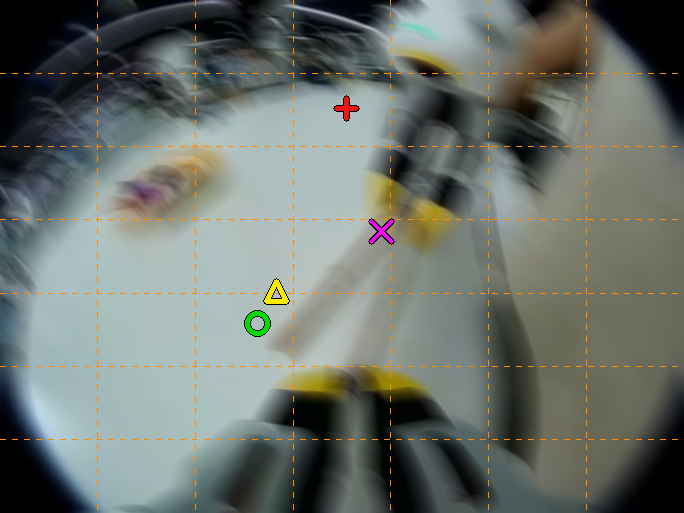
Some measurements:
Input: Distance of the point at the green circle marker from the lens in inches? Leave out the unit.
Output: 5.5
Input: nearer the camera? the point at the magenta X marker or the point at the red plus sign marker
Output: point at the magenta X marker
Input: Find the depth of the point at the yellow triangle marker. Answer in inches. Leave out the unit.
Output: 6.2
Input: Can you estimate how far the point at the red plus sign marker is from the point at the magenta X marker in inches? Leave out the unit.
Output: 22.7
